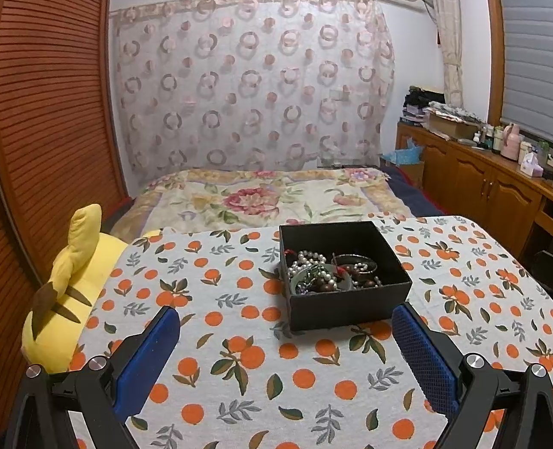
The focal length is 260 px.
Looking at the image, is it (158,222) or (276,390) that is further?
(158,222)

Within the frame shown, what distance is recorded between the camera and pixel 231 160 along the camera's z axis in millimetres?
2126

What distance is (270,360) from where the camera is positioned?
0.233 metres

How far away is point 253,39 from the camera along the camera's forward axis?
1676mm

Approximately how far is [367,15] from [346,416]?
248.0 cm

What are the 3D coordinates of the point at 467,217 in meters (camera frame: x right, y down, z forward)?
(1.230, -0.053, 1.382)

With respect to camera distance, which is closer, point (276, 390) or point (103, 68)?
point (276, 390)

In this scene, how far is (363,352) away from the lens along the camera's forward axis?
235 mm

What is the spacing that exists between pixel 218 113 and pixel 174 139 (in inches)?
16.36

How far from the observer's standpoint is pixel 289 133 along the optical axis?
2.082 meters

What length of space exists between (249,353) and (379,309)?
144 mm

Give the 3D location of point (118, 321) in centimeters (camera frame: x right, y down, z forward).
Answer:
(-19.5, 11.6, 26.5)

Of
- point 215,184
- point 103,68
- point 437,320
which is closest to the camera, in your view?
point 437,320

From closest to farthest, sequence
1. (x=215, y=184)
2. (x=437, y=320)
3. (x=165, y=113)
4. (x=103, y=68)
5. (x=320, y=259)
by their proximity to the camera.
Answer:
1. (x=437, y=320)
2. (x=320, y=259)
3. (x=103, y=68)
4. (x=215, y=184)
5. (x=165, y=113)

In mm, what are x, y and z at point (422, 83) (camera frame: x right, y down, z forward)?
(1315, -1305, 1903)

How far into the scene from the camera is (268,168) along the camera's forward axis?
2205 mm

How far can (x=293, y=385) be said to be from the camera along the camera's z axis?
0.684ft

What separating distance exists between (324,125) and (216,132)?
0.890 meters

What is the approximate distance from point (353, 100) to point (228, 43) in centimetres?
111.3

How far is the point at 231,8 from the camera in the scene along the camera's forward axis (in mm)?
1520

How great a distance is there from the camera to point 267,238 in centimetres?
41.7

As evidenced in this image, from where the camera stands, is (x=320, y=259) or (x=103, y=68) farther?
(x=103, y=68)

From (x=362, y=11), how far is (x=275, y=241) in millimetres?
2253
